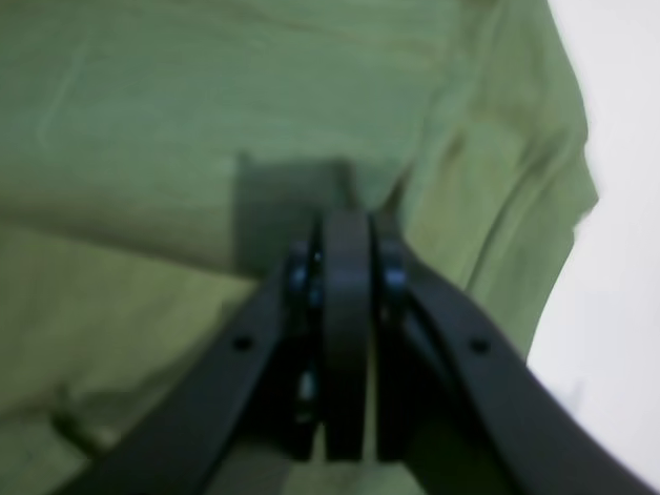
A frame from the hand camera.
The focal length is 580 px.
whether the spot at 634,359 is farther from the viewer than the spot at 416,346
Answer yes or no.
Yes.
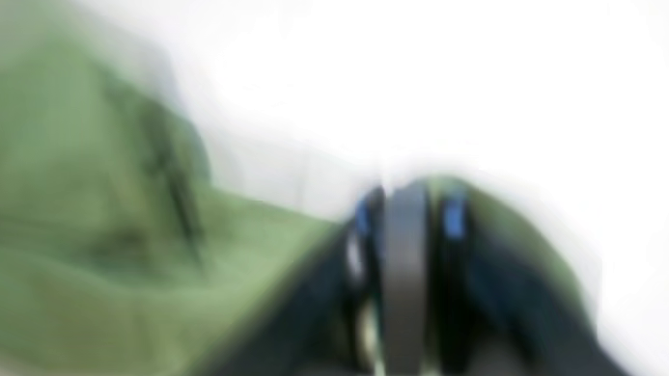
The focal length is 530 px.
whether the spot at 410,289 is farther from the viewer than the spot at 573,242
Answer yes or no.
No.
